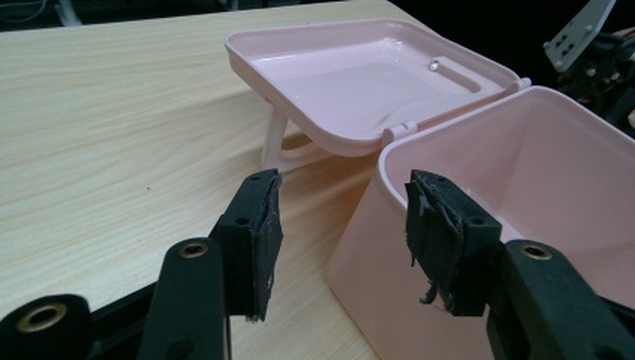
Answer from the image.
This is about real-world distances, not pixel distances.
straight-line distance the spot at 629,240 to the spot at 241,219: 32 cm
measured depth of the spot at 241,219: 8 cm
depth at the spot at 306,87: 26 cm
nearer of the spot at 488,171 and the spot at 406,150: the spot at 406,150
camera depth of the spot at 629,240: 26 cm
